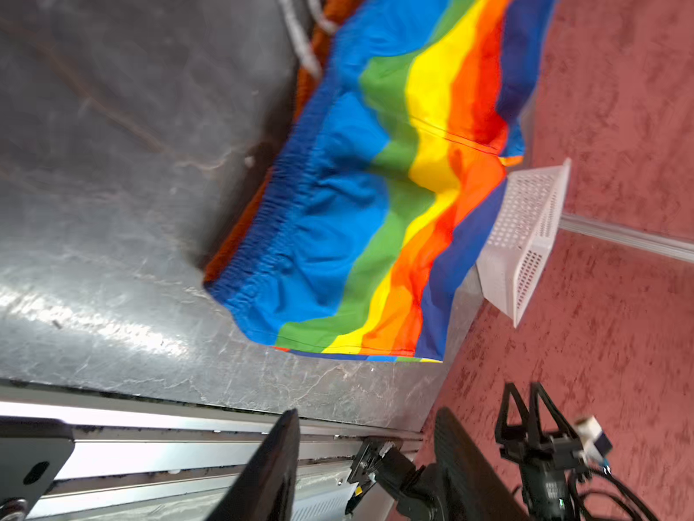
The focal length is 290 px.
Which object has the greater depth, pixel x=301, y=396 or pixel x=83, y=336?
pixel x=301, y=396
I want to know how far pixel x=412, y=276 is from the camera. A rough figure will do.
41 centimeters
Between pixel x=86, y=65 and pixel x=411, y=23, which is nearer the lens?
pixel x=86, y=65
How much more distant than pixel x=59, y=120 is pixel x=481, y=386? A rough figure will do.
67 centimeters
